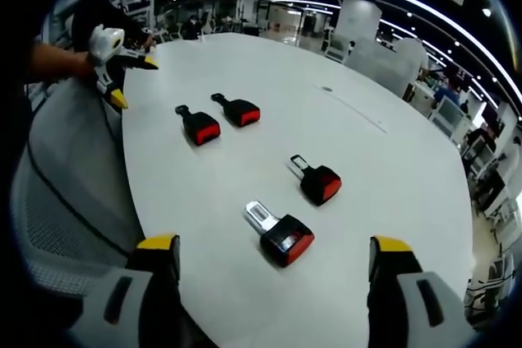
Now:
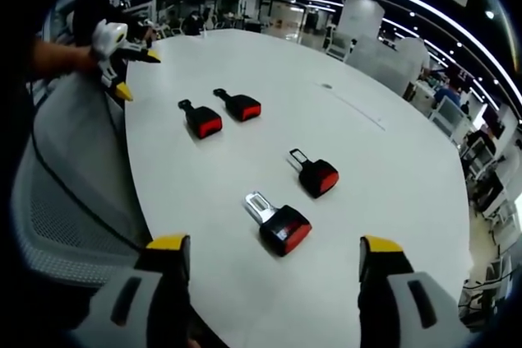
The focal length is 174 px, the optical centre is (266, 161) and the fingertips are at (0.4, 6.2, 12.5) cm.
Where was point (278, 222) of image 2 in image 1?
[279, 232]
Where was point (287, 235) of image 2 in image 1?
[289, 246]
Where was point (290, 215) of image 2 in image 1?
[292, 226]
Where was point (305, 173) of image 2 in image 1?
[307, 180]
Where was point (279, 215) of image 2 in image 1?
[280, 225]
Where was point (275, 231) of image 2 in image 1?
[277, 242]
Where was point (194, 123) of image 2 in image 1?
[191, 130]
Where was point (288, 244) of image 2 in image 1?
[290, 255]
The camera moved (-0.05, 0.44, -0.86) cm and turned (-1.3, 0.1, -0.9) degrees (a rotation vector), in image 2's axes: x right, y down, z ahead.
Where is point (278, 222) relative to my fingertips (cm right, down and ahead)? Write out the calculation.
Same point in image 1: (279, 232)
Lens distortion: small
Corrected for the turn = (279, 232) rotated by (1.3, -0.1, 0.9) degrees = (278, 228)
Disparity in y = 228 - 222 = 6 px, too small to triangulate
Depth: about 18.5 cm
Right of the camera: about 1.3 cm
Down from the camera: about 6.7 cm
From the fingertips = (right, down, depth) - fingertips = (1.3, 6.7, 18.5) - (0.4, 6.2, 12.5) = (0.9, 0.5, 6.0) cm
If I closed now, would that point be between the fingertips? no
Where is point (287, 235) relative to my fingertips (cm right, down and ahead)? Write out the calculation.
Same point in image 1: (289, 246)
Lens distortion: small
Corrected for the turn = (289, 246) rotated by (1.3, -0.1, 0.9) degrees = (287, 241)
Disparity in y = 241 - 235 = 6 px, too small to triangulate
Depth: about 17.5 cm
Right of the camera: about 2.2 cm
Down from the camera: about 8.0 cm
From the fingertips = (right, down, depth) - fingertips = (2.2, 8.0, 17.5) - (0.4, 6.2, 12.5) = (1.8, 1.8, 5.0) cm
If I closed now, would that point be between the fingertips? no
